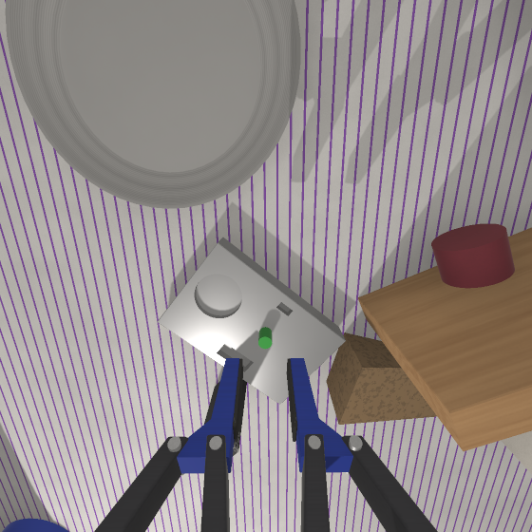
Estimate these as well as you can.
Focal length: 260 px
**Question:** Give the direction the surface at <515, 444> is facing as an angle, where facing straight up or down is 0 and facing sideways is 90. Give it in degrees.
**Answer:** 90°.

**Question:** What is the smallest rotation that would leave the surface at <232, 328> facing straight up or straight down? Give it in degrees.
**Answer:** 0°.

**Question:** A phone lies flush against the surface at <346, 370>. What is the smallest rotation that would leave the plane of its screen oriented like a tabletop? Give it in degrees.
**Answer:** 90°.

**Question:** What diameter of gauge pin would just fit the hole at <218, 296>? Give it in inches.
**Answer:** 1.4 inches.

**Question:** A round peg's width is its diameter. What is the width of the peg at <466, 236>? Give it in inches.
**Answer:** 1.5 inches.

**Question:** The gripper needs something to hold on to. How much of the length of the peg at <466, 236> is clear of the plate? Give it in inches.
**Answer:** 1.0 inches.

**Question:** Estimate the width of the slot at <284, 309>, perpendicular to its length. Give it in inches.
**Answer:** 0.2 inches.

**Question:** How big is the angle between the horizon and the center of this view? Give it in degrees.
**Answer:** 73°.

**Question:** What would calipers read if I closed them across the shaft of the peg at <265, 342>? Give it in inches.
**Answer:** 0.4 inches.

